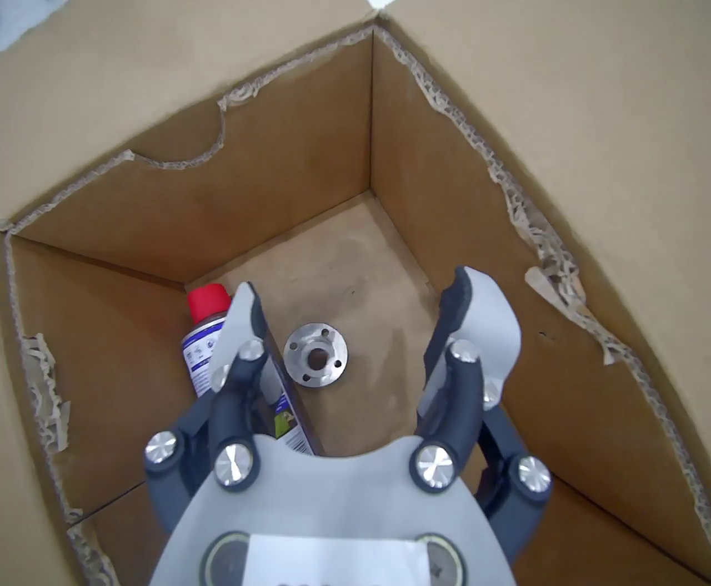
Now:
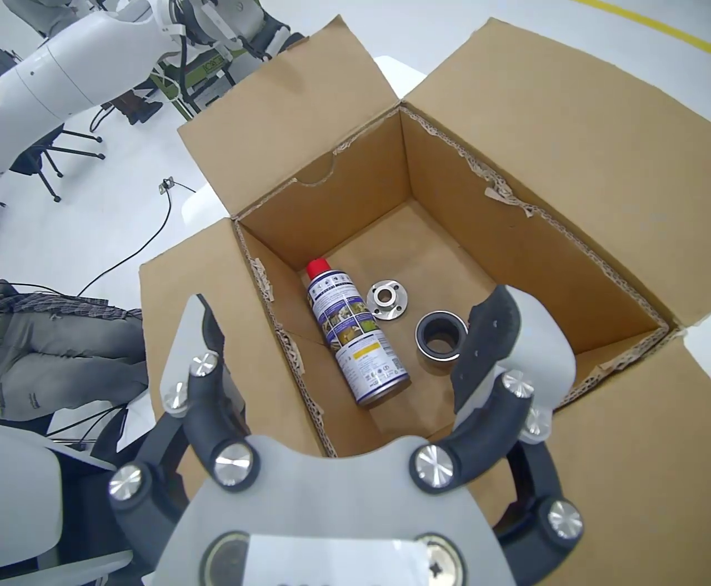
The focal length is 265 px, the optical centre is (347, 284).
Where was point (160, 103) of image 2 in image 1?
out of view
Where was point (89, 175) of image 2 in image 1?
out of view
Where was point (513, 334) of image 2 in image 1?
on the gripper
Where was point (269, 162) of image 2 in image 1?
[75, 107]
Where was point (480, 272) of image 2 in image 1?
hidden
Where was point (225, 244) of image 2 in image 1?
out of view
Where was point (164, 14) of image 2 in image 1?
out of view
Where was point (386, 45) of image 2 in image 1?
out of view
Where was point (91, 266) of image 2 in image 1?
out of view
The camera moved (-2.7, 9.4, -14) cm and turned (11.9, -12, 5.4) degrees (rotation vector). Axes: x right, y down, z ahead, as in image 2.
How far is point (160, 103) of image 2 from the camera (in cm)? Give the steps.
Same point in image 1: out of view, so can't triangulate
Estimated depth: about 227.5 cm
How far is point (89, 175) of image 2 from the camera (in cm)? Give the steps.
Same point in image 1: out of view, so can't triangulate
Estimated depth: about 213.6 cm
